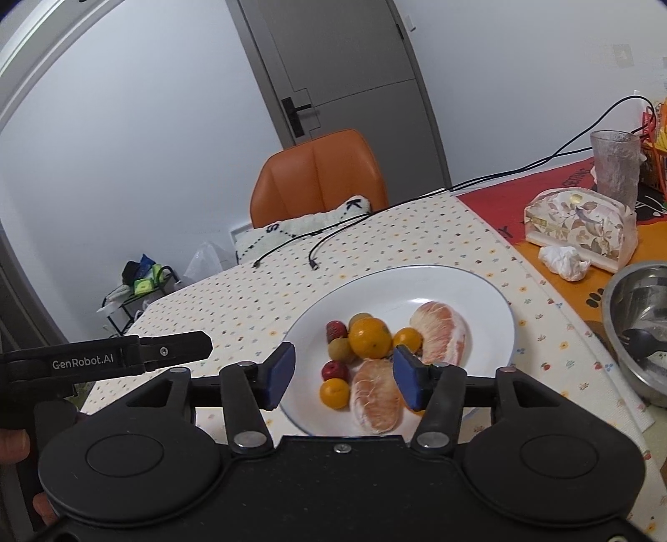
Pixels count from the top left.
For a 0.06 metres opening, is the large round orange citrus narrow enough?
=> yes
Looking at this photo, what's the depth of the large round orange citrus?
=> 0.258 metres
